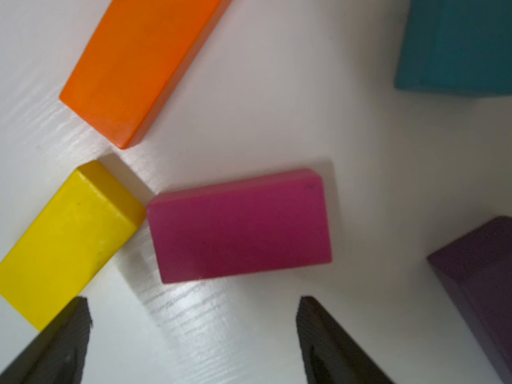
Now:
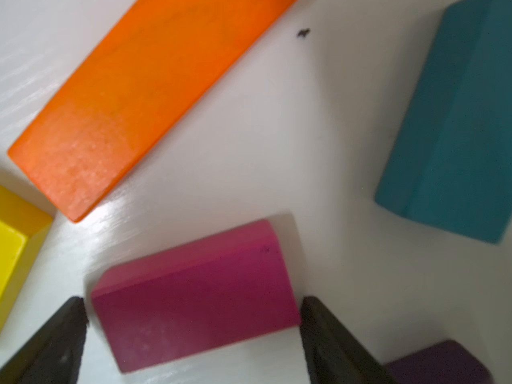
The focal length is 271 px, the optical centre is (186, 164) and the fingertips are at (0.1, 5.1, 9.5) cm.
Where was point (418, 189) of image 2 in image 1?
[434, 55]
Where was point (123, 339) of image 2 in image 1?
[168, 254]
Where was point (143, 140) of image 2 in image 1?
[170, 61]
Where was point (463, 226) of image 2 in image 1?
[487, 81]
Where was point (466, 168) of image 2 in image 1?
[479, 23]
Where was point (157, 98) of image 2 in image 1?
[176, 20]
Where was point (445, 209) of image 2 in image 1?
[465, 68]
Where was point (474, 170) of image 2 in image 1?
[489, 23]
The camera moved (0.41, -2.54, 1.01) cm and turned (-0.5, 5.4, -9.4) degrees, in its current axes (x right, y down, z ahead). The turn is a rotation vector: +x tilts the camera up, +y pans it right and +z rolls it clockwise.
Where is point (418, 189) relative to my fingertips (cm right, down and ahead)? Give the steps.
Same point in image 1: (434, 55)
Lens distortion: small, but non-square pixels can throw off triangulation
Depth ≈ 7.6 cm
Right of the camera = (x - centre x) * depth / focal length = (418 - 186) * 7.6 / 271 = 6.5 cm
Down from the camera = (y - centre y) * depth / focal length = (189 - 164) * 7.6 / 271 = 0.7 cm
Offset = (right, down, depth) - fingertips = (6.5, 0.7, 7.6) - (0.1, 5.1, 9.5) = (6.4, -4.4, -1.9) cm
Would the fingertips close on that exact spot? no
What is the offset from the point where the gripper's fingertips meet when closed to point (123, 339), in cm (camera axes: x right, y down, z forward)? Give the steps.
Same point in image 1: (168, 254)
Lens distortion: small
Without the rotation = (168, 254) rotated by (0.5, -5.4, 9.4) degrees = (128, 246)
Disparity in y = 246 - 339 = -93 px
Pixels from centre = 246 - 164 = 82 px
Depth = (focal length * move down - pixels from centre * move ahead) / disparity = (271 * (-2.54) - 82 * 1.01) / (-93) = (-688.34 - 82.82) / (-93) = -771.16 / (-93) = 8.3 cm
Right of the camera ≈ -1.9 cm
Down from the camera ≈ 5.0 cm
Offset = (right, down, depth) - fingertips = (-1.9, 5.0, 8.3) - (0.1, 5.1, 9.5) = (-2.0, -0.1, -1.2) cm
Would the fingertips close on that exact spot? yes
